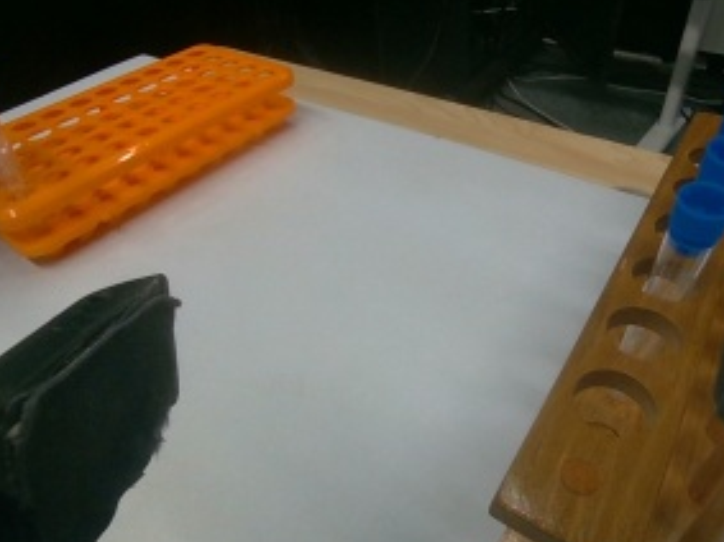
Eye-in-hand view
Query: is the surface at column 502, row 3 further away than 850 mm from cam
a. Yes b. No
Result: a. Yes
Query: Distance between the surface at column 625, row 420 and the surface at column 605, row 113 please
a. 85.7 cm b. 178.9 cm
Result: b. 178.9 cm
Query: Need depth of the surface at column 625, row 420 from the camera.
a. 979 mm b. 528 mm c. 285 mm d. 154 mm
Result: d. 154 mm
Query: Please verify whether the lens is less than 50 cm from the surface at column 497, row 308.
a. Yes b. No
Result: a. Yes
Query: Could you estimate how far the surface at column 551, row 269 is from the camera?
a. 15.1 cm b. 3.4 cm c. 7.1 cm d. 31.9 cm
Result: d. 31.9 cm
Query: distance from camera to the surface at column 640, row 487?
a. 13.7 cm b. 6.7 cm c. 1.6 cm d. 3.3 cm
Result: a. 13.7 cm
